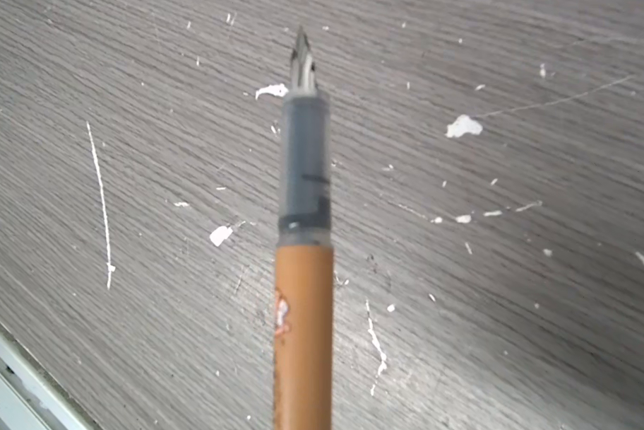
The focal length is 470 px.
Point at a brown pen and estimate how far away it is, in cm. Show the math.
Position in the image: (303, 318)
Opposite edges: (275, 333), (332, 334)
Size in the image = sqrt((332 - 275)^2 + (334 - 333)^2) = 57 px
Actual size ≈ 1.1 cm
Distance = focal length * actual size / size in the image = 470 * 1.1 / 57 = 9.1 cm
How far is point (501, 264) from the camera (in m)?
0.153
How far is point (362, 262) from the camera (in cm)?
17.5
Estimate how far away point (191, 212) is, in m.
0.211
